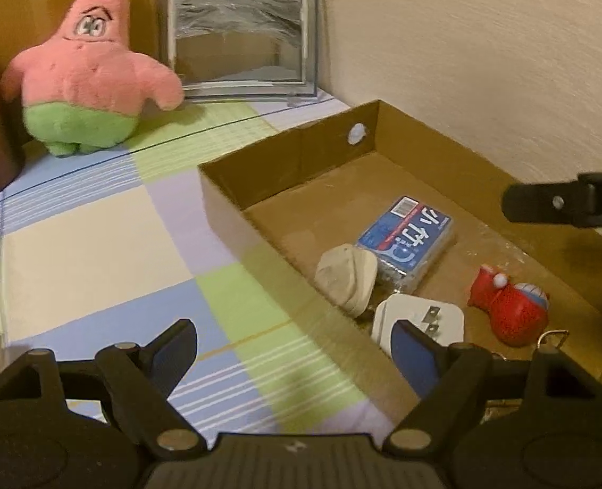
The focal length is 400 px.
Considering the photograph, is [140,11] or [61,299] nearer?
[61,299]

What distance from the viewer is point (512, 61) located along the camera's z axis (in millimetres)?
295

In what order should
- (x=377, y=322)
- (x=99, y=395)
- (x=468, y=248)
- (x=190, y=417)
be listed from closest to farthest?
1. (x=99, y=395)
2. (x=190, y=417)
3. (x=377, y=322)
4. (x=468, y=248)

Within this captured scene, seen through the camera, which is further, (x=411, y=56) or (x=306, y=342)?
(x=411, y=56)

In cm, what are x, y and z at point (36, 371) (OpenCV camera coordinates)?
(-6.3, 3.1, 7.6)

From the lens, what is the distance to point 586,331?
0.27 meters

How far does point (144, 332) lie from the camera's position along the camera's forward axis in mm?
270

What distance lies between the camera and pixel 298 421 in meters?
0.23

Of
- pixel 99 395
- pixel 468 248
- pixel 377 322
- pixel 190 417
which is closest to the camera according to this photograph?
pixel 99 395

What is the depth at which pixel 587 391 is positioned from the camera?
6.7cm

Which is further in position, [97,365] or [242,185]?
[242,185]

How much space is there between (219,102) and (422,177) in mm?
293

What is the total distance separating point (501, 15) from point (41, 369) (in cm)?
39.4

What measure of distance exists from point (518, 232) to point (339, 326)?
0.701ft

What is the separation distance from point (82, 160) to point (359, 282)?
364 millimetres

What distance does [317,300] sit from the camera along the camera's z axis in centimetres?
22.3

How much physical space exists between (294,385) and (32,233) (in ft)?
0.97

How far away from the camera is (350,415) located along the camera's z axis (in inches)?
9.15

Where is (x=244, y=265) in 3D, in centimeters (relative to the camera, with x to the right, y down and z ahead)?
(-4.5, 1.6, 31.3)

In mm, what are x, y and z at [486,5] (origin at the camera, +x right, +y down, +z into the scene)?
(172, -217, 287)

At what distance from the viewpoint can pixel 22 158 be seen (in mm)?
410

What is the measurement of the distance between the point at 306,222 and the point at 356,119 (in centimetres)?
12.4

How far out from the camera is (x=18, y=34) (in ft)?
1.18
